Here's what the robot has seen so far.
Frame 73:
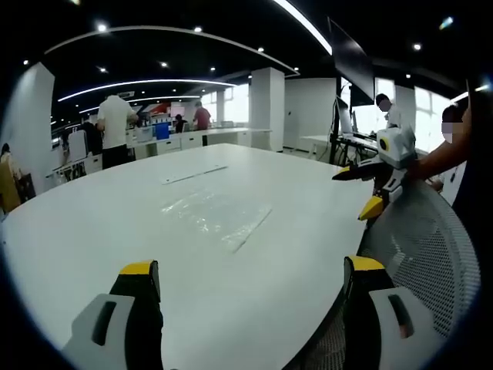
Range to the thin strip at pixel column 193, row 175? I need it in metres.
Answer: 0.621 m.
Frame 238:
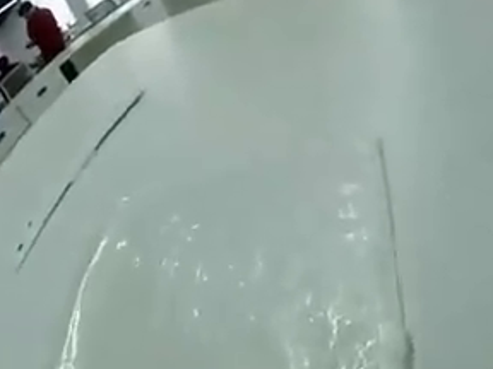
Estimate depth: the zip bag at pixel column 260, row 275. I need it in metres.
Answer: 0.191 m.
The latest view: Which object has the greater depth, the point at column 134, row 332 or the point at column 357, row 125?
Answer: The point at column 357, row 125.
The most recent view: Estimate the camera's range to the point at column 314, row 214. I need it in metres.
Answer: 0.203 m.
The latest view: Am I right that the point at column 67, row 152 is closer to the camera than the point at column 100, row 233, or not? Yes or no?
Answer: No.
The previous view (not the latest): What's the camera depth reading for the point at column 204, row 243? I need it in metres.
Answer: 0.280 m.
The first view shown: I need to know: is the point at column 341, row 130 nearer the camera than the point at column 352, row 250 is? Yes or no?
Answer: No.
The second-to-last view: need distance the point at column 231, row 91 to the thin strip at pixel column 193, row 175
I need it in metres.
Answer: 5.902 m.
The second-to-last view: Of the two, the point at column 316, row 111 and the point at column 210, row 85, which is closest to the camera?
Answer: The point at column 316, row 111.
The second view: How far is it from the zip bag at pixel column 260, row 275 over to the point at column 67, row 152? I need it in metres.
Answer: 0.453 m.
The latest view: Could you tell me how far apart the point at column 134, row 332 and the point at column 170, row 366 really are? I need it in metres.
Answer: 0.041 m.
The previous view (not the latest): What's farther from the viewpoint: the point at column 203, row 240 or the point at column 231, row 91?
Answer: The point at column 231, row 91.
